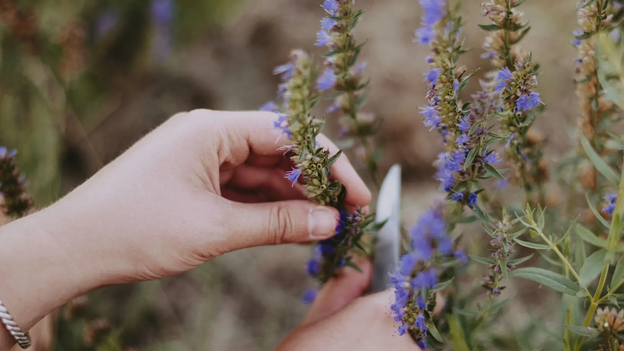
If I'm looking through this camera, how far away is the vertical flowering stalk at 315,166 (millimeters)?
299 mm
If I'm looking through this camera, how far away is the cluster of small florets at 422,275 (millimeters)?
276 mm
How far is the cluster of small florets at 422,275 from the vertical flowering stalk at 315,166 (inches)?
2.8 in
